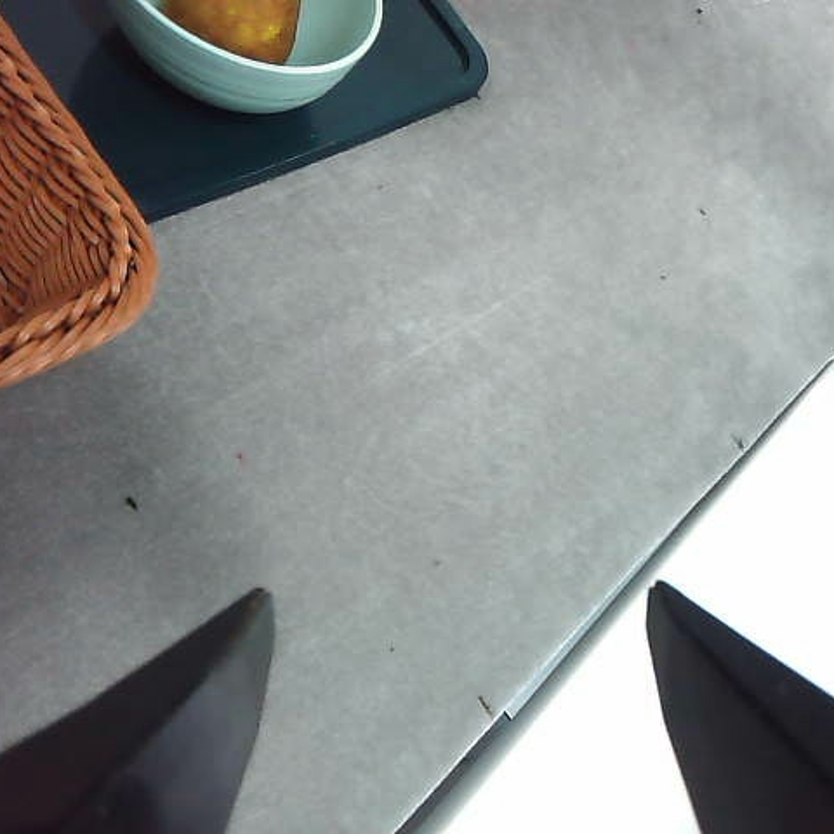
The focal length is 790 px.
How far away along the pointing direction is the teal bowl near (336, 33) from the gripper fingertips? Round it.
about 31 centimeters
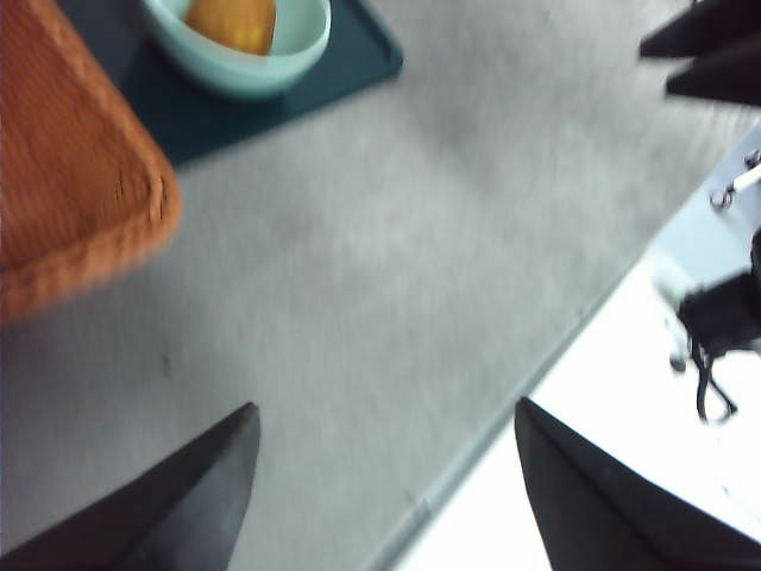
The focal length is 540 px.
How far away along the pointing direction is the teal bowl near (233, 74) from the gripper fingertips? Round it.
about 25 centimeters
